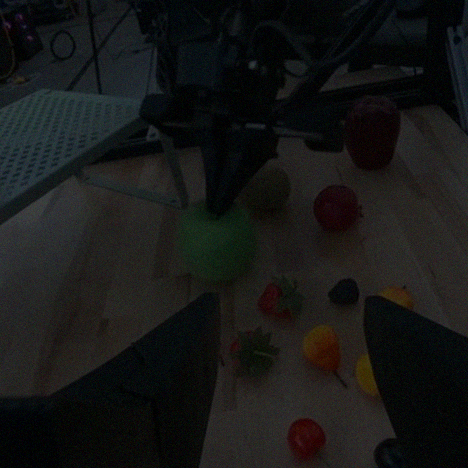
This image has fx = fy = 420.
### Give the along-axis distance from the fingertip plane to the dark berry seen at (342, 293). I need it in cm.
23.0 cm

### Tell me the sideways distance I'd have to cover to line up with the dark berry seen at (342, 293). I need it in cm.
6.5 cm to the right

